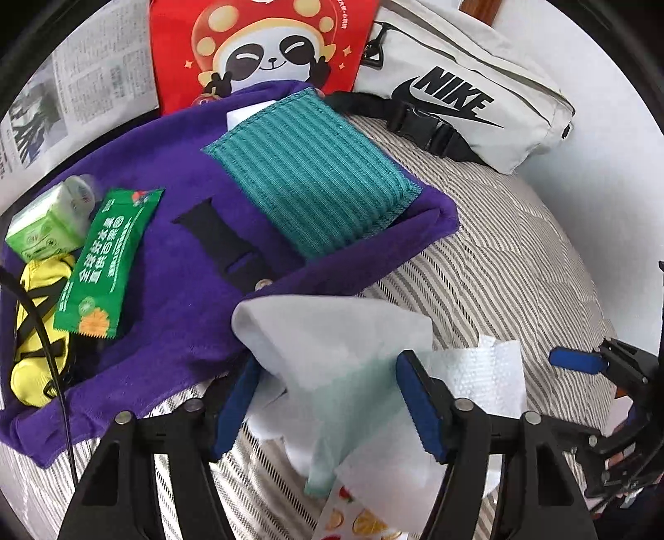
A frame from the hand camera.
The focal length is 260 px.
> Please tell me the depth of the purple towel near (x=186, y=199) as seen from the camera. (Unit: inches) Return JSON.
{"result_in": 6.2}
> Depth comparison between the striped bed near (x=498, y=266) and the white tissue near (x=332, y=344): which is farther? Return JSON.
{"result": "striped bed"}
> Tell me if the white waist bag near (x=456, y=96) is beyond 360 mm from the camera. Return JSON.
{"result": false}
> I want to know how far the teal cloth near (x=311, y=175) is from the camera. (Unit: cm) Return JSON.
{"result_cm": 14.1}
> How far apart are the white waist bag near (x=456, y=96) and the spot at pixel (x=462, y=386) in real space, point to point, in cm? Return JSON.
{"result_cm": 30.3}
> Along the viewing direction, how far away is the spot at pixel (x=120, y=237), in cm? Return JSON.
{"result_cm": 12.4}
